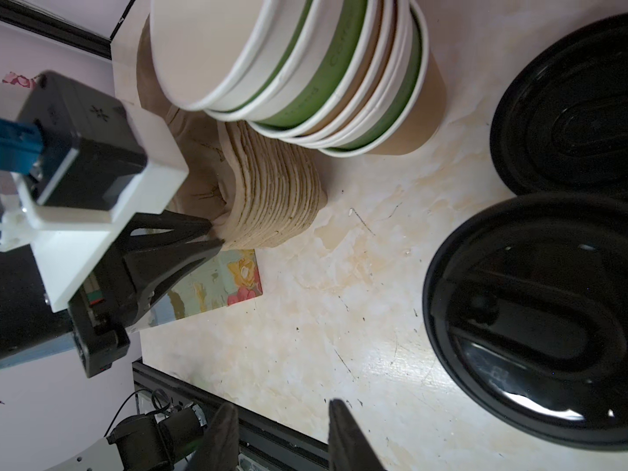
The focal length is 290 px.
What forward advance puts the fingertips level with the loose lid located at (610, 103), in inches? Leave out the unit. 4
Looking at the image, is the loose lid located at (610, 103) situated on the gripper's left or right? right
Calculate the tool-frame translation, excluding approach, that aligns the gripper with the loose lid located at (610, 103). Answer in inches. right by 7, up by 3
